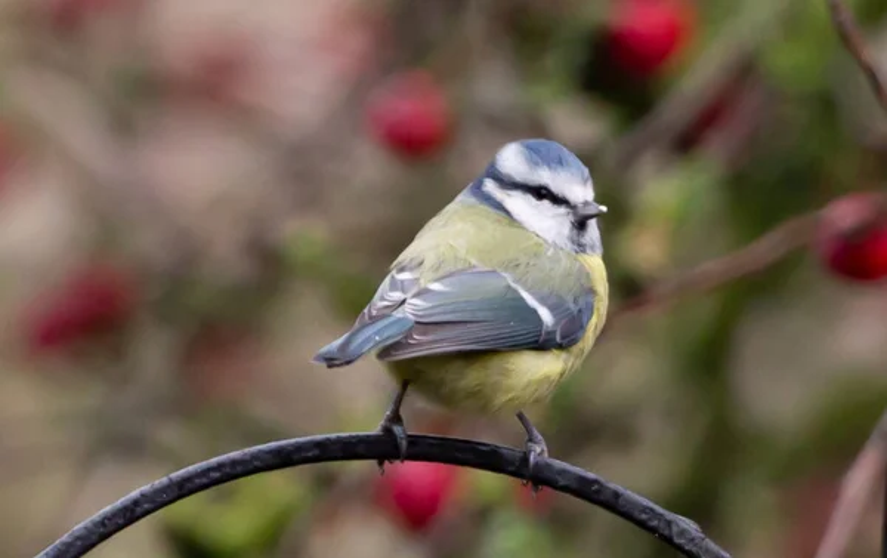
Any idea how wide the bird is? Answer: approximately 4.8 centimetres
